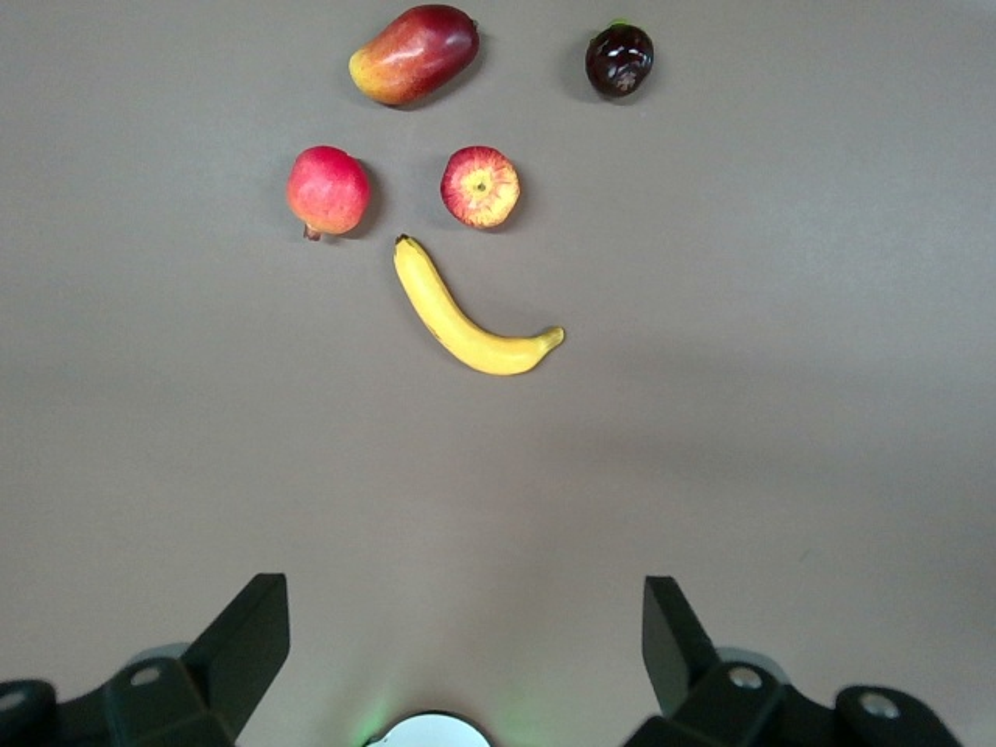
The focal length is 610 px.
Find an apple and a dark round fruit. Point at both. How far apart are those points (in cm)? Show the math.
Apple: pixel (478, 187), depth ~ 54.7 cm
Dark round fruit: pixel (620, 53), depth ~ 52.9 cm
Difference across the image ~ 16.9 cm
Depth difference = 54.7 - 52.9 = 1.8 cm
Distance = sqrt(difference across the image**2 + depth difference**2) = sqrt(16.9**2 + 1.8**2) = 17.0 cm
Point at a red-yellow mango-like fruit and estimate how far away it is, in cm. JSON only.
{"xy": [430, 42], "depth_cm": 53.0}
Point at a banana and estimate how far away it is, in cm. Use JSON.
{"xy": [489, 354], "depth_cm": 60.3}
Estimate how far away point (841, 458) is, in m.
0.646
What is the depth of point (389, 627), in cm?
70.9
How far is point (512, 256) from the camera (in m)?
0.619
